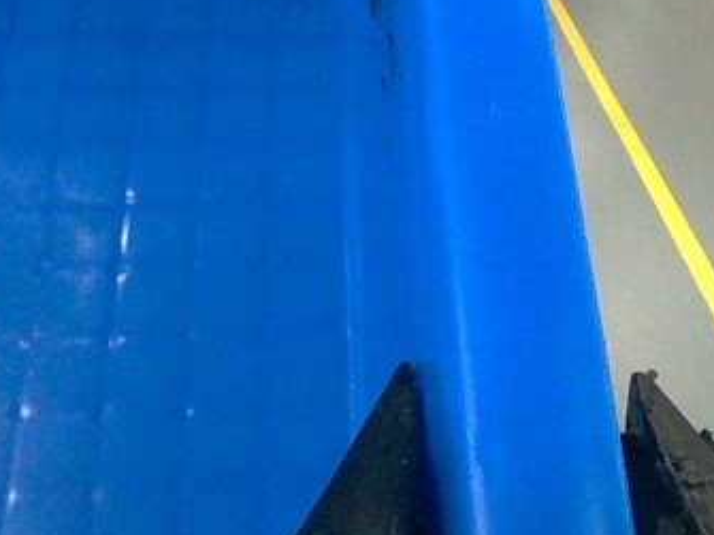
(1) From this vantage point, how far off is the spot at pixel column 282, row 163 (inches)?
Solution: 10.1 inches.
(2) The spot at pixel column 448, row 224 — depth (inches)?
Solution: Maybe 3.4 inches.
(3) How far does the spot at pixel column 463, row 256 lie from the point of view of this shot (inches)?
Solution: Approximately 3.3 inches.
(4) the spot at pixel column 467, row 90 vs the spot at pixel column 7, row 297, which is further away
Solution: The spot at pixel column 7, row 297 is farther.
